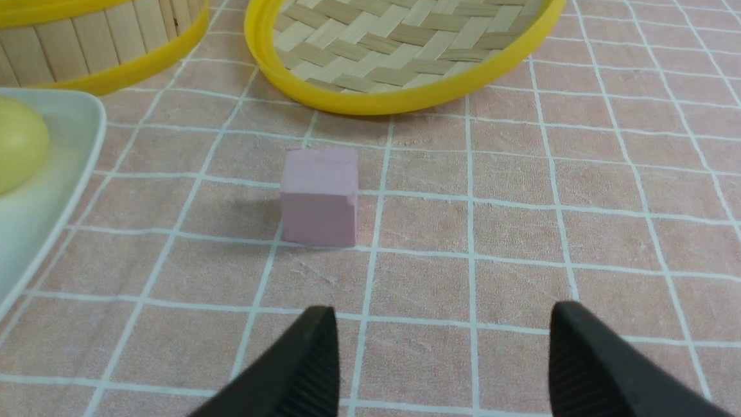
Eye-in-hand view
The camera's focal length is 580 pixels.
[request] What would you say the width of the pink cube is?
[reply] 1.4 inches.
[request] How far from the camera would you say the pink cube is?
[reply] 10.7 inches.
